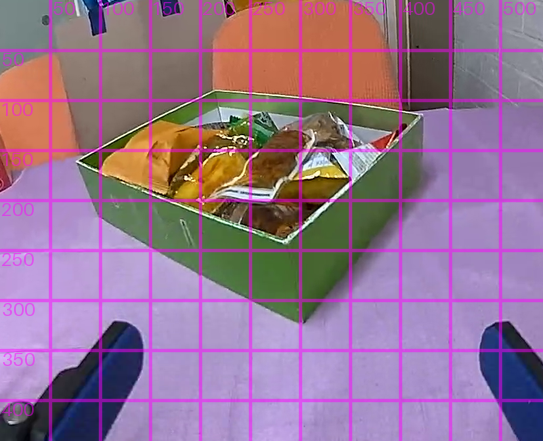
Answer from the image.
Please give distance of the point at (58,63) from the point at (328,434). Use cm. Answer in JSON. {"result_cm": 103.8}
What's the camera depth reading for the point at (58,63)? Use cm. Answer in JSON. {"result_cm": 87.9}
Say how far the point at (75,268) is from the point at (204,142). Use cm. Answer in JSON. {"result_cm": 16.7}
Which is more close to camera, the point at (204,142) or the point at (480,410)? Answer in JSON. {"result": "point at (480,410)"}
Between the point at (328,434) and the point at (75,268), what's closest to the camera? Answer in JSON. {"result": "point at (328,434)"}
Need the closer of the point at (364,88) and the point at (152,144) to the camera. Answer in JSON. {"result": "point at (152,144)"}
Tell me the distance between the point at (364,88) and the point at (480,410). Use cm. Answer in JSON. {"result_cm": 66.6}
